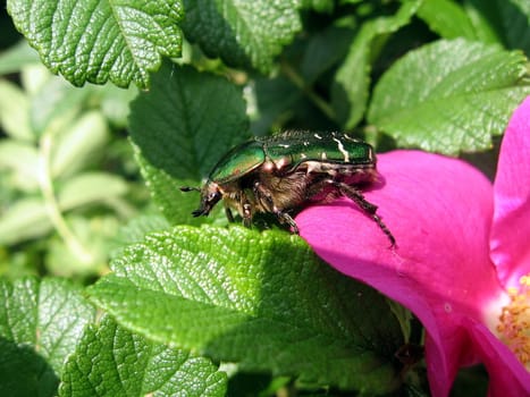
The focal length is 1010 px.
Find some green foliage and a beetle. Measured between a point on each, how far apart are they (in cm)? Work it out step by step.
Green foliage: at (254, 305), depth: about 8.3 cm
Beetle: at (292, 176), depth: about 9.8 cm
Difference across the image: about 1.2 cm
Depth difference = 9.8 - 8.3 = 1.5 cm
Distance = sqrt(difference across the image^2 + depth difference^2) = sqrt(1.2^2 + 1.5^2) = 1.9 cm
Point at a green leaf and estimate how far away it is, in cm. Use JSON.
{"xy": [184, 133], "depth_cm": 10.3}
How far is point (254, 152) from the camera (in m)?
0.096
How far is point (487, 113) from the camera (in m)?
0.105
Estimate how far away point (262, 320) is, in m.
0.082
